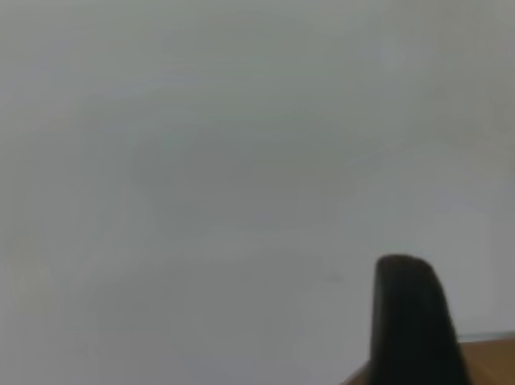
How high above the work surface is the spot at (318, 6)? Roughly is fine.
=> 0.00 m.
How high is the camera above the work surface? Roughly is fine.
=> 0.45 m.
